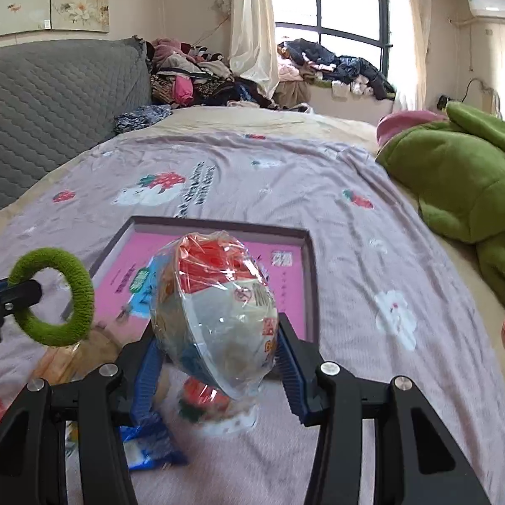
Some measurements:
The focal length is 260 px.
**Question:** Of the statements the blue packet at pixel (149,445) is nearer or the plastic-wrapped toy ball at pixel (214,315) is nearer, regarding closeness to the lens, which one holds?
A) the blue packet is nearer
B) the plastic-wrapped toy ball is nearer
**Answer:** B)

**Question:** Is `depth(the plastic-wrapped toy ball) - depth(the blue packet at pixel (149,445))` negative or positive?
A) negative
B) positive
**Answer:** A)

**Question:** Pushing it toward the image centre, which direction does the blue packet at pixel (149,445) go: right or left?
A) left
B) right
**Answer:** B)

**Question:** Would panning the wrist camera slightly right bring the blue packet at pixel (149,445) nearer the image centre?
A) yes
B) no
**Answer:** B)

